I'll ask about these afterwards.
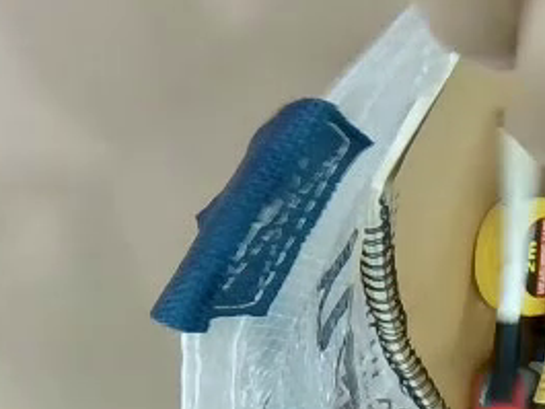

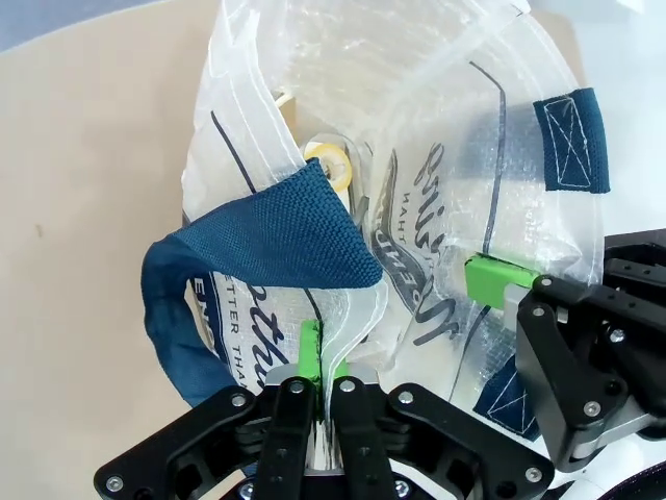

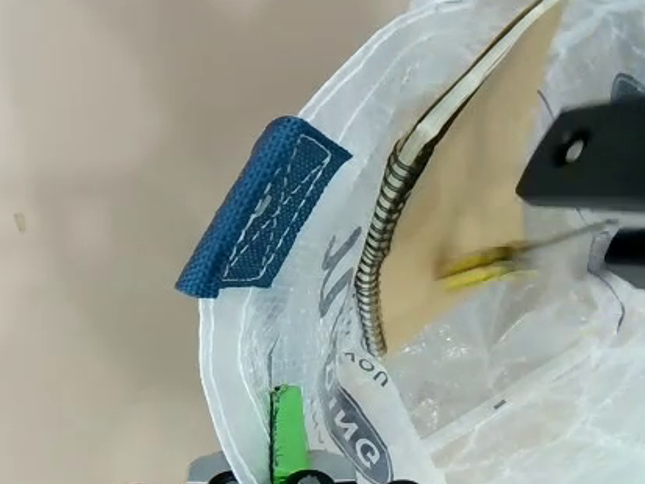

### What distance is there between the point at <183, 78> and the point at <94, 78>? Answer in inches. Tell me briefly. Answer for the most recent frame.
Somewhere around 2.3 in.

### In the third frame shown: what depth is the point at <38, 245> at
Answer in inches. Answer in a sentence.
It's about 12.9 in away.

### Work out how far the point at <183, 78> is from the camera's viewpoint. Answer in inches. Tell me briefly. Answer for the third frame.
About 13.6 in from the camera.

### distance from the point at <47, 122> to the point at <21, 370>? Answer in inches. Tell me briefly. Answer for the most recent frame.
Just about 6.4 in.

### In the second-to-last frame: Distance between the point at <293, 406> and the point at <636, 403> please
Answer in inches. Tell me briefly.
Around 3.9 in, point to point.

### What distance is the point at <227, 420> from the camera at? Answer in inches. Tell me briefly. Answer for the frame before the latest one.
Looks like 3.7 in.

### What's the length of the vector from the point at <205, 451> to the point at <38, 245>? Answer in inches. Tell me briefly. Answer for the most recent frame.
approx 7.0 in

